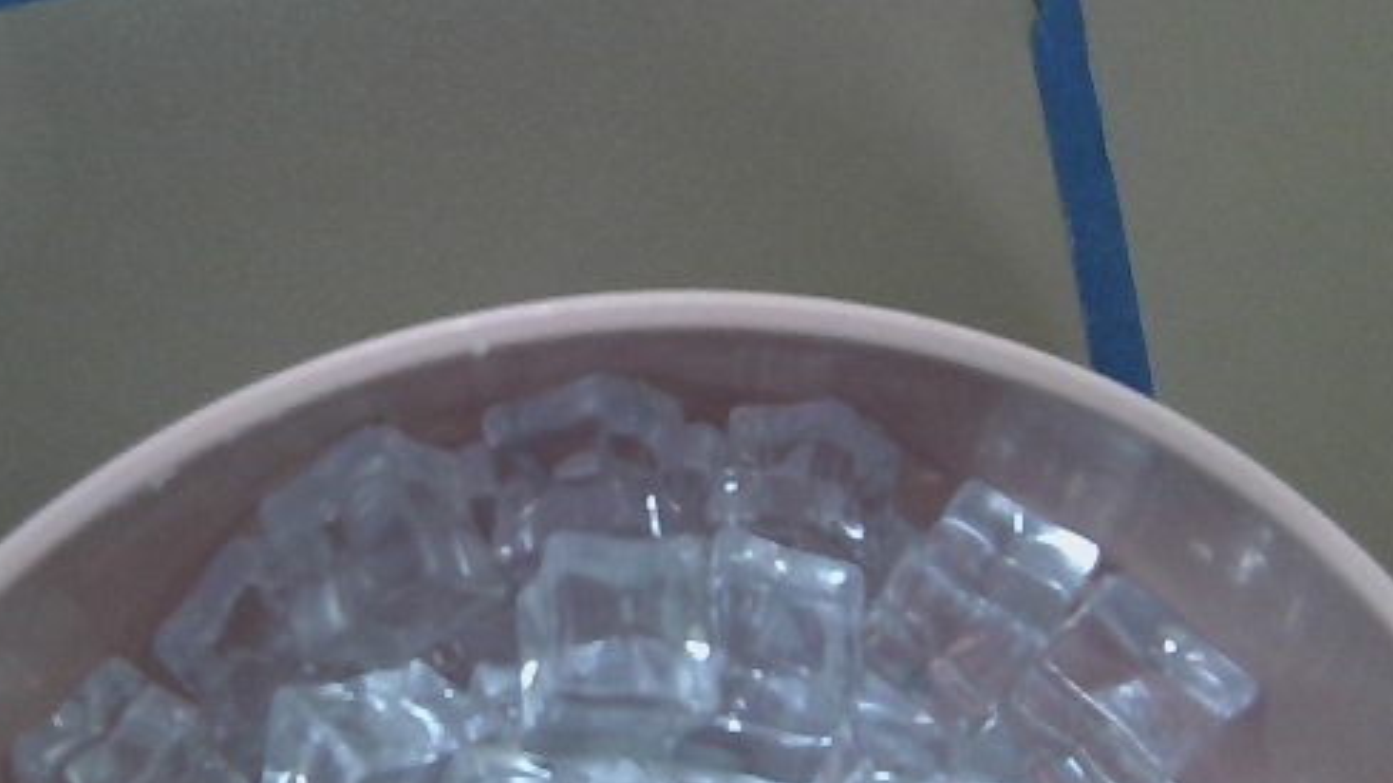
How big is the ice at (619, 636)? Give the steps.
True size ~ 2.7 cm
Endpoints: (619, 539), (619, 747)
Apparent size = 747 - 539 = 208 px
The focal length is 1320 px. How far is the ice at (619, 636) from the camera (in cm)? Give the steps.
Depth = focal length * true size / apparent size = 1320 * 2.7 / 208 = 17.1 cm
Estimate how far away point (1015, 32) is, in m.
0.221
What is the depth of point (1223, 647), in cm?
16.5
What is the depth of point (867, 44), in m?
0.220
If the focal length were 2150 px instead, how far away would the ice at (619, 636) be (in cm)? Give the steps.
Depth = focal length * true size / apparent size = 2150 * 2.7 / 208 = 27.9 cm
